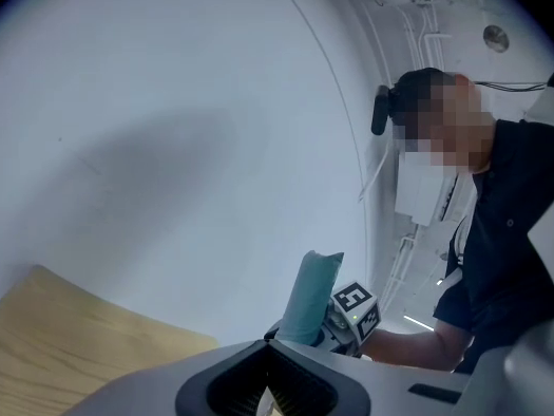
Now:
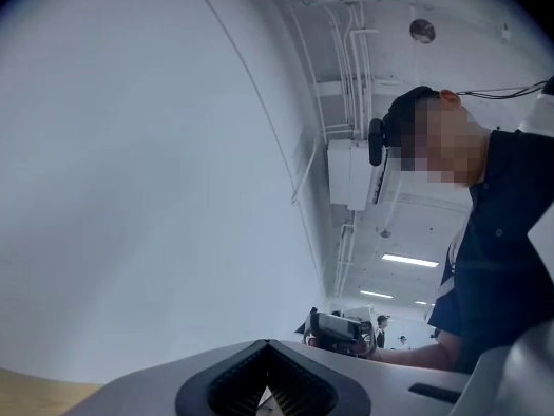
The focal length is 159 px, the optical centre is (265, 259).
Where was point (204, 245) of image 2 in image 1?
[270, 222]
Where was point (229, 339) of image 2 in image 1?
[268, 314]
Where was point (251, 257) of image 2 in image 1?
[307, 244]
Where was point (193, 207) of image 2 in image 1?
[267, 187]
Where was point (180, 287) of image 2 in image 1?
[242, 253]
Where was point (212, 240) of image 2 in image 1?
[277, 219]
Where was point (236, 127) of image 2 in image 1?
[313, 122]
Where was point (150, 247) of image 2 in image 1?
[227, 213]
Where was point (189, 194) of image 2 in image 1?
[266, 176]
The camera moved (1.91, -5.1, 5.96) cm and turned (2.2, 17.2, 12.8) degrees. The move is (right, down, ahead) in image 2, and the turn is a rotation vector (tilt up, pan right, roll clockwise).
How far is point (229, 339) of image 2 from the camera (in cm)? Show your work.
In image 1: (268, 314)
Lens distortion: too large to triangulate
Depth by eye: about 68.9 cm
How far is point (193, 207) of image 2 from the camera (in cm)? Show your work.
In image 1: (267, 187)
Lens distortion: too large to triangulate
Depth by eye: about 46.4 cm
